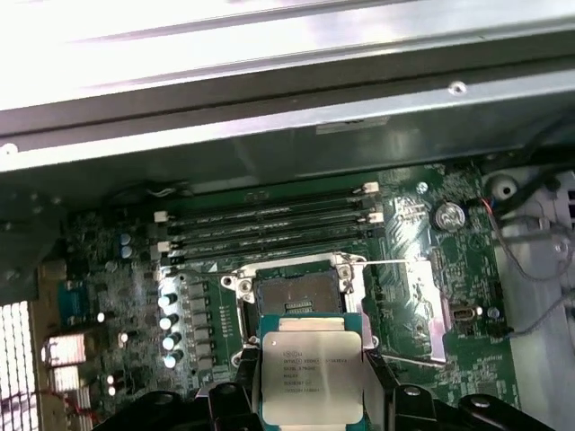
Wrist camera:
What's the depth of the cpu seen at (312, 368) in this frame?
Roughly 15.0cm.
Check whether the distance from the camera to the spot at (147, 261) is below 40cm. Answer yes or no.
yes
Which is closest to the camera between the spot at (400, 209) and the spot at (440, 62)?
The spot at (440, 62) is closer to the camera.
